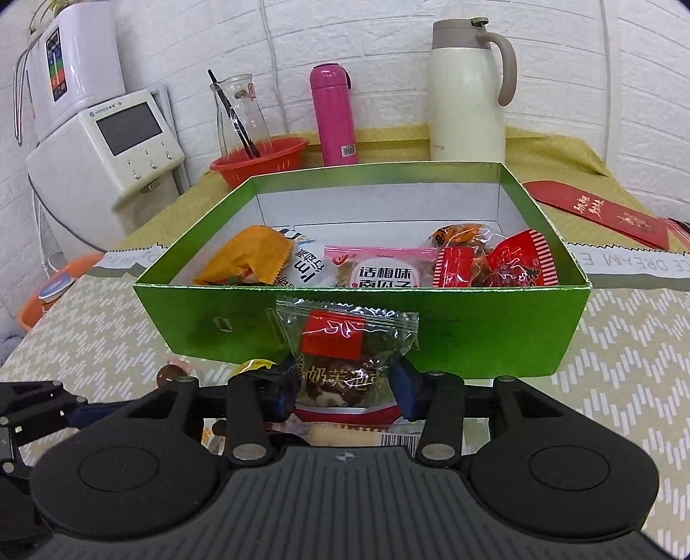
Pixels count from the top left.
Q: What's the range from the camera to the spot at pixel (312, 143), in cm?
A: 58.6 centimeters.
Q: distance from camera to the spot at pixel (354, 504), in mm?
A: 43 millimeters.
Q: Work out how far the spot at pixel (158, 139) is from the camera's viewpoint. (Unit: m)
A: 0.590 meters.
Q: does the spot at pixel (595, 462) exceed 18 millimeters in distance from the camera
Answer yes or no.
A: Yes.
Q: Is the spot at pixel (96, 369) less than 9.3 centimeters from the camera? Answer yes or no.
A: No.
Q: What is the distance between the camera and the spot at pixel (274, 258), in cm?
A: 22.1 centimeters.
